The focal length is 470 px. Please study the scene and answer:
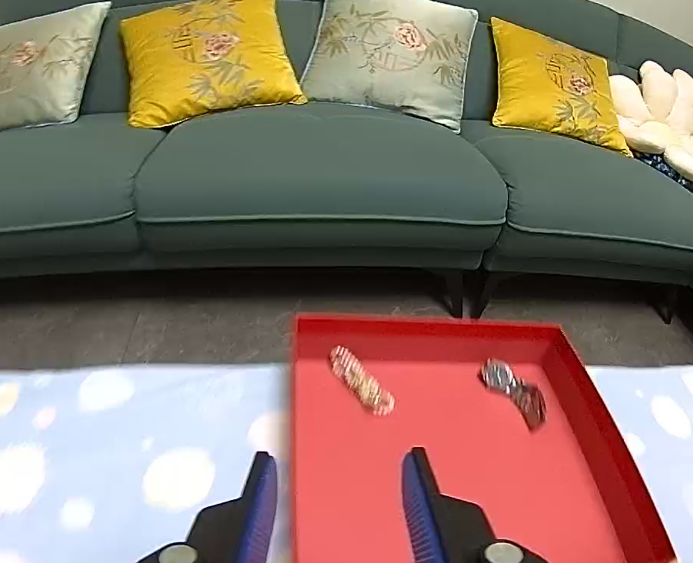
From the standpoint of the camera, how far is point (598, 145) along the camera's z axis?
3.826 ft

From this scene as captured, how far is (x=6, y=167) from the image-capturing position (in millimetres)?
801

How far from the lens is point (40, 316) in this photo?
0.998 meters

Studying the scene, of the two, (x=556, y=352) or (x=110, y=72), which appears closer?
(x=556, y=352)

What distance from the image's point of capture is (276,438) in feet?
1.098

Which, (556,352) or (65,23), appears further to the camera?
(65,23)

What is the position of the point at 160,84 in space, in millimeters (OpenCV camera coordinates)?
(-435, -485, 1014)

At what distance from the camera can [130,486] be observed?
28.3 cm

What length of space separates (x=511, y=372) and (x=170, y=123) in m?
0.950

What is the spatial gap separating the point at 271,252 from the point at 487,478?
65.1cm

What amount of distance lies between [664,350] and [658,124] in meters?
0.726

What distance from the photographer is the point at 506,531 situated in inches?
11.09

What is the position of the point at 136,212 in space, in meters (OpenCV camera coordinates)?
(-0.380, -0.135, 0.806)

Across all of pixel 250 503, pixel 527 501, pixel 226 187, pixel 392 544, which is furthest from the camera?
pixel 226 187

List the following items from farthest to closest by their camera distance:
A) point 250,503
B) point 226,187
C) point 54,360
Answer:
point 54,360 > point 226,187 > point 250,503

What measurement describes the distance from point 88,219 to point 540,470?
817 millimetres

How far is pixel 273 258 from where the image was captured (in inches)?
35.62

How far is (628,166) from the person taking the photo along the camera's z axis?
1.082 m

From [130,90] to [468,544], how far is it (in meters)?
1.315

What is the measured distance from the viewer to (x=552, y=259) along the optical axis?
978mm

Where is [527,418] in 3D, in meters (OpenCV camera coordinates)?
(0.153, 0.111, 0.369)

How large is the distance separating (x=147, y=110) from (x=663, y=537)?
117.5 cm

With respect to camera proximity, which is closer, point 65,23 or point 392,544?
point 392,544
